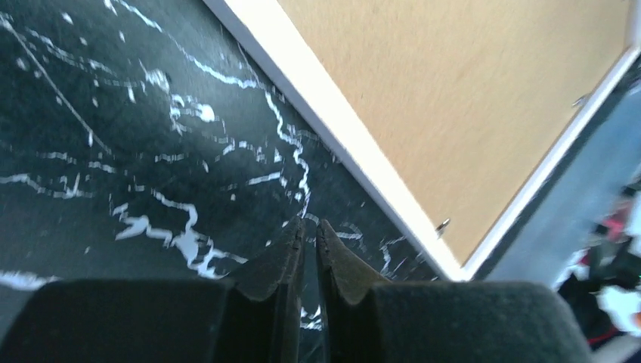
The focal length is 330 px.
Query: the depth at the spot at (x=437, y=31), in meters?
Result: 0.181 meters.
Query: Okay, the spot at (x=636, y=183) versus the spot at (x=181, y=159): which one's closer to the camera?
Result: The spot at (x=181, y=159).
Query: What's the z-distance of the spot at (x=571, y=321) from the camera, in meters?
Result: 0.031 meters.
